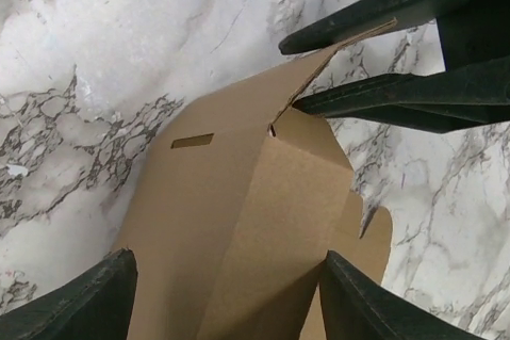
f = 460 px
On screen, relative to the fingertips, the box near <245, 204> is higher.
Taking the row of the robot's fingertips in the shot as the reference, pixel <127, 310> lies below it.
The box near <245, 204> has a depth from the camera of 0.126 meters.
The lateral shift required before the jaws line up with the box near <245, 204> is 0.007 meters right.
